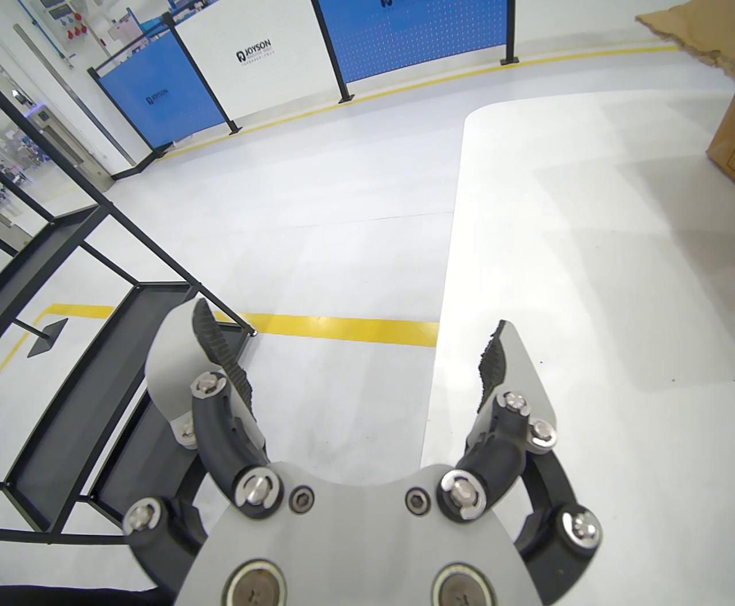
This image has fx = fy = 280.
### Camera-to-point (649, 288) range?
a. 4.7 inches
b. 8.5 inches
b

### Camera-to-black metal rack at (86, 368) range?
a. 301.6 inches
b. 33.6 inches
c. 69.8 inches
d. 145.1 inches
b

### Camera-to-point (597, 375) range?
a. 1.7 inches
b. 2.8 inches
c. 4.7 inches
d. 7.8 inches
d

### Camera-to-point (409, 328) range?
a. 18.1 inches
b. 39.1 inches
b

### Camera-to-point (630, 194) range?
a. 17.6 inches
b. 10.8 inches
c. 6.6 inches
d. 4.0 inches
b

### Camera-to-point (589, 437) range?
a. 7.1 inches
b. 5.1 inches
a

